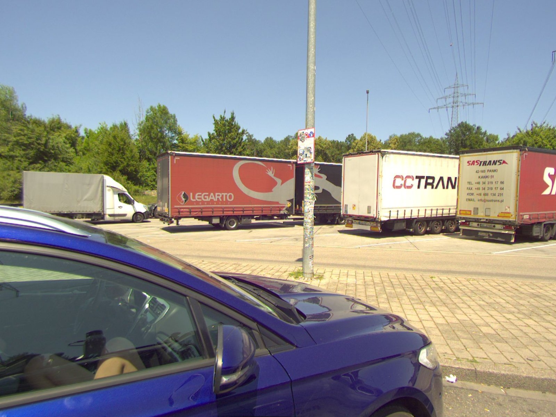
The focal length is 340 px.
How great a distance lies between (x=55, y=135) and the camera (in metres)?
38.2

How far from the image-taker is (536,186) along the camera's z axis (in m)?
15.7

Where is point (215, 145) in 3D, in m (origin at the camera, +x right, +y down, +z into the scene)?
(-7.97, -7.74, 43.33)

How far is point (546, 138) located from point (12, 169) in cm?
5243

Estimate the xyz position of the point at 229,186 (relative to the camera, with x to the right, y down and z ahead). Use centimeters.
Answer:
(-273, -115, 1885)

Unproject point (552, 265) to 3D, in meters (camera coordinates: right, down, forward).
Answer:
(7.45, 1.48, 9.62)

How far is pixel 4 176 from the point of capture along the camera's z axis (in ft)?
110

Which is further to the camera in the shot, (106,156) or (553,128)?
(553,128)

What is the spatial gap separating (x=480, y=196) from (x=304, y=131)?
498 inches

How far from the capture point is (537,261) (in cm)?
1007

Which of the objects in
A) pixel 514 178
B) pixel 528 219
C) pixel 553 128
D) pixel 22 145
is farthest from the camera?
pixel 553 128

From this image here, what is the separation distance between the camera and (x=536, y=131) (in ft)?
128

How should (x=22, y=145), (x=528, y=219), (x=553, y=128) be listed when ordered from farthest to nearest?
(x=553, y=128) > (x=22, y=145) > (x=528, y=219)

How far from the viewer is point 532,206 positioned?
15607 millimetres

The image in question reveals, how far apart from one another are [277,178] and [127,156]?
75.2 feet

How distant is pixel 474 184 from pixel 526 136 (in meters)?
30.7

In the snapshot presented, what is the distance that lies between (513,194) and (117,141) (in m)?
35.2

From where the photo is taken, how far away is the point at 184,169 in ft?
57.2

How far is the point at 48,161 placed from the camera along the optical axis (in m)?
35.6

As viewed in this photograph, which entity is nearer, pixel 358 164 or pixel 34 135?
pixel 358 164

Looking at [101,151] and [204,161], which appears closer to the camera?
[204,161]

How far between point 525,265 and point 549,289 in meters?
3.81

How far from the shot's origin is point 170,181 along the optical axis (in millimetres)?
17136
